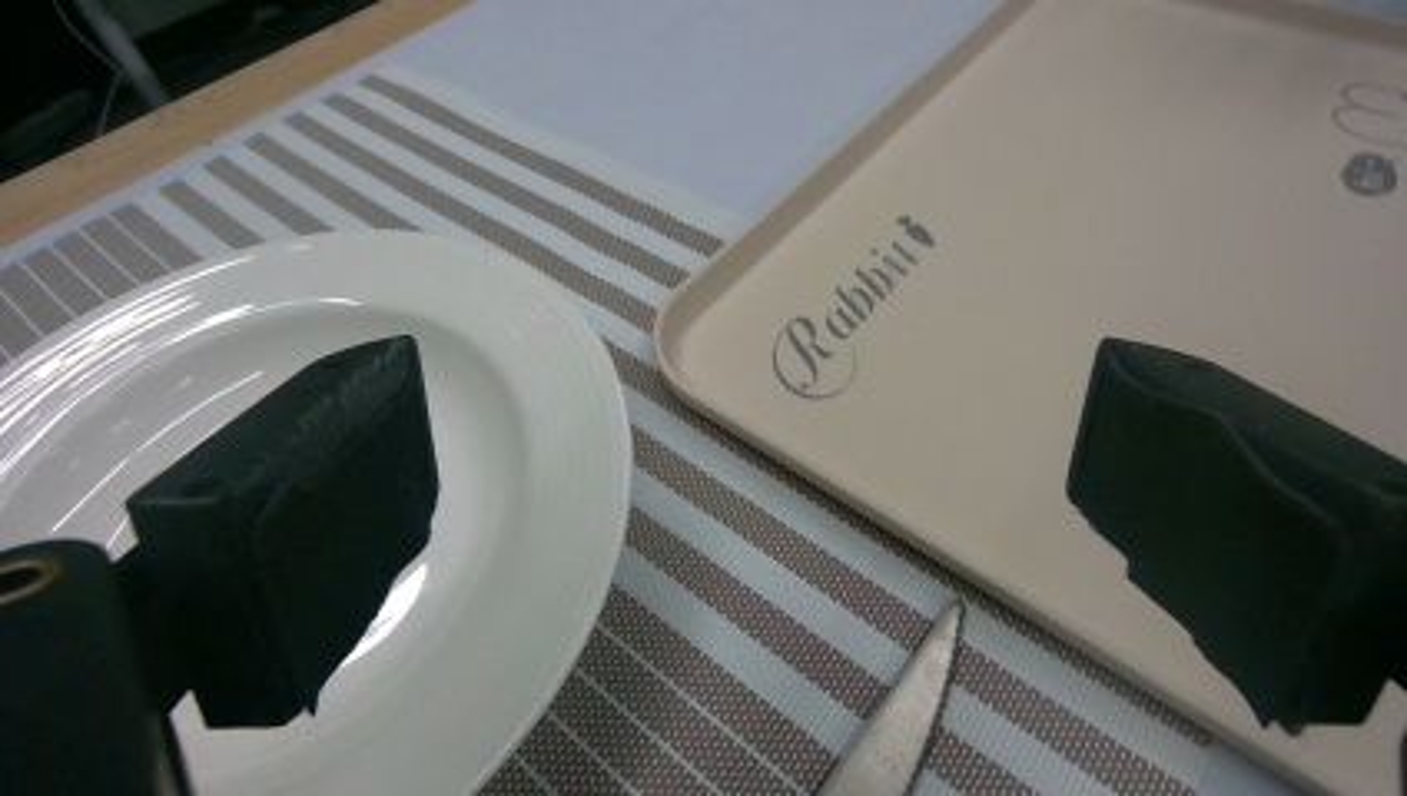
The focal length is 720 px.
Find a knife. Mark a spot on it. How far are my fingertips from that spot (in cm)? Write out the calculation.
Where the fingertips would meet: at (735, 367), depth: about 10.8 cm
Knife: at (917, 698), depth: about 18.4 cm
Forward = object depth - fingertip depth = 18.4 - 10.8 = 7.6 cm
Right of the fingertips: about 5.0 cm
Down from the fingertips: about 8.2 cm
Total distance = sqrt(forward^2 + right^2 + down^2) = sqrt(7.6^2 + 5.0^2 + 8.2^2) = 12.2 cm
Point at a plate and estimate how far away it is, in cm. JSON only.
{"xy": [137, 379], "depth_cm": 23.5}
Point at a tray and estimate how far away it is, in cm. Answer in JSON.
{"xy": [1119, 180], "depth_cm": 30.5}
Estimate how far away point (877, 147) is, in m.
0.32
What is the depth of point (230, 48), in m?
1.48
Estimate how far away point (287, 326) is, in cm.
24.8
